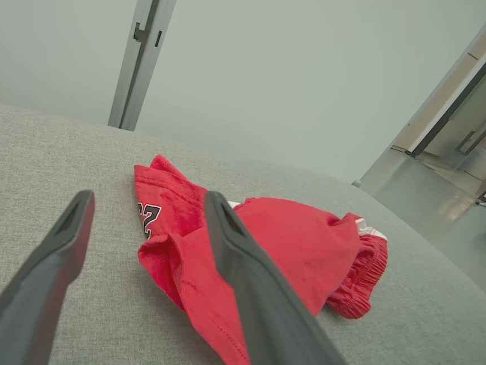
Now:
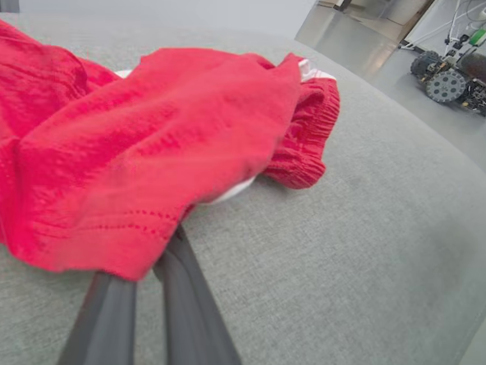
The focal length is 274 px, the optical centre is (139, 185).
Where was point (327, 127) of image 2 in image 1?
[375, 276]
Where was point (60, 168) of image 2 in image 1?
[200, 262]
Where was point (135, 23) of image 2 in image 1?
[229, 158]
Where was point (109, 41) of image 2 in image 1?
[212, 171]
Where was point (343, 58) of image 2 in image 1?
[413, 203]
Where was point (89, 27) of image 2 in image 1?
[198, 156]
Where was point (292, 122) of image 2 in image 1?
[348, 267]
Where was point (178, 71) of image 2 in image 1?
[271, 216]
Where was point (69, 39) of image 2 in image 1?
[187, 165]
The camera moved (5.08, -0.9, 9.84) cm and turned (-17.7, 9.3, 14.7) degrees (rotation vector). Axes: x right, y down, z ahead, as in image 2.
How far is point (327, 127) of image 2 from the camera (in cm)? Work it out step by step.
Same point in image 1: (375, 276)
Lens distortion: too large to triangulate
Depth ≈ 19.2 cm
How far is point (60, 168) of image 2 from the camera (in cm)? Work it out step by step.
Same point in image 1: (200, 262)
Lens distortion: small
Corrected for the turn = (200, 262) rotated by (17.7, -9.3, -14.7) degrees = (160, 164)
Disparity in x = 160 - 60 = 100 px
Pixels from centre = 160 - 139 = 21 px
Depth = (focal length * move right - pixels from centre * move ahead) / disparity = (274 * 5.08 - 21 * 9.84) / 100 = (1391.92 - 206.64) / 100 = 1185.28 / 100 = 11.9 cm
